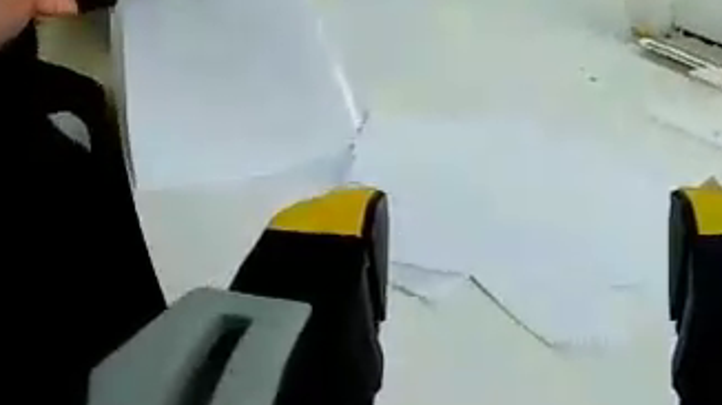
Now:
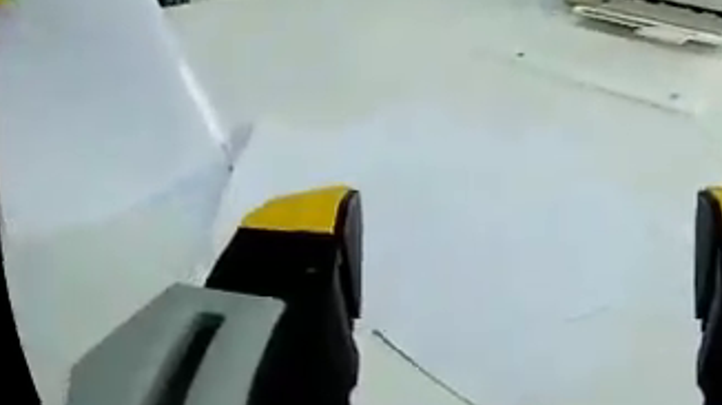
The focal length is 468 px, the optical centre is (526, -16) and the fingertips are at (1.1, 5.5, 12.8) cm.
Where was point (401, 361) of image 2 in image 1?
[487, 300]
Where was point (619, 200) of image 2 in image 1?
[659, 209]
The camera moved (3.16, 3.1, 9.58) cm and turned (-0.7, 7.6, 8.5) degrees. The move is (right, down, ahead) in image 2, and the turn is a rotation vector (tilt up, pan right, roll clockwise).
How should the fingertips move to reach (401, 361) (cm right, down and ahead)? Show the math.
Match in image 1: (487, 300)
Lens distortion: too large to triangulate
Depth: about 16.2 cm
Right of the camera: about -5.9 cm
Down from the camera: about 17.9 cm
From the fingertips = (right, down, depth) - fingertips = (-5.9, 17.9, 16.2) - (1.1, 5.5, 12.8) = (-7.0, 12.4, 3.4) cm
Would the fingertips close on that exact spot? no
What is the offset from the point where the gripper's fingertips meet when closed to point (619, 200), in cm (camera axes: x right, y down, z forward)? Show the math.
Match in image 1: (659, 209)
Lens distortion: too large to triangulate
Depth: about 31.4 cm
Right of the camera: about 6.8 cm
Down from the camera: about 15.9 cm
From the fingertips = (right, down, depth) - fingertips = (6.8, 15.9, 31.4) - (1.1, 5.5, 12.8) = (5.7, 10.4, 18.6) cm
Would the fingertips close on that exact spot? no
